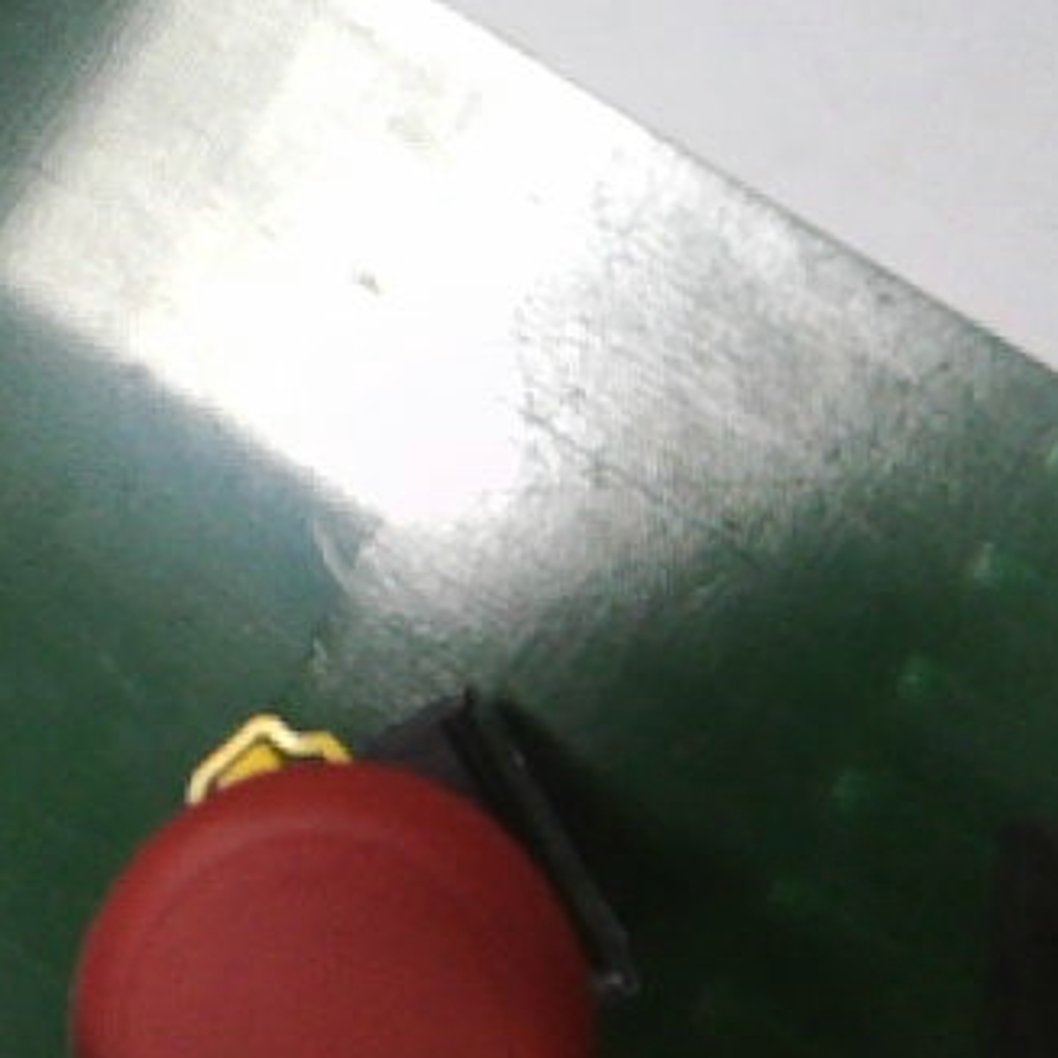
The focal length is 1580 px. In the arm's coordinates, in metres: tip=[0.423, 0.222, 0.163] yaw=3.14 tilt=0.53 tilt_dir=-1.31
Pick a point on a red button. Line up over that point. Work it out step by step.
Red button: at (338, 998)
Going straight down, the gripper lands at: (477, 966)
Gap right in the image ≈ -0.007 m
Gap up in the image ≈ 0.000 m
Image right, in the arm's axes = (cos(yaw), sin(yaw)) = (cos(3.14), sin(3.14)) = (-1.000, 0.002)
Image up, in the arm's axes = (-sin(yaw), cos(yaw)) = (-0.002, -1.000)
Move = gap right × image right + gap up × image up = -0.007 × (-1.000, 0.002) + 0.000 × (-0.002, -1.000) = (0.007, 0.000) m
New position = tip + move = (0.423, 0.222) + (0.007, 0.000) = (0.430, 0.222) m
Length of the move = √(0.007² + 0.000²) = 0.007 m
Lined up before moving (within 0.02 m)? 0.007 < 0.02, so yes
